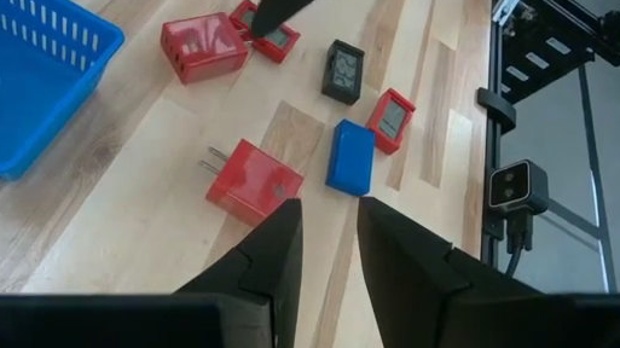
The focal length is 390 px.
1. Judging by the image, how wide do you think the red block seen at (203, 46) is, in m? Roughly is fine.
0.06
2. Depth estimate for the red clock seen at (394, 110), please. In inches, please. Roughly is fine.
15
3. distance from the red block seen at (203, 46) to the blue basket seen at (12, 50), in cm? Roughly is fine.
13
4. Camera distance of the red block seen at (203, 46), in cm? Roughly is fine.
31
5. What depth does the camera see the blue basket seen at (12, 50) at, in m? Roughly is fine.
0.27
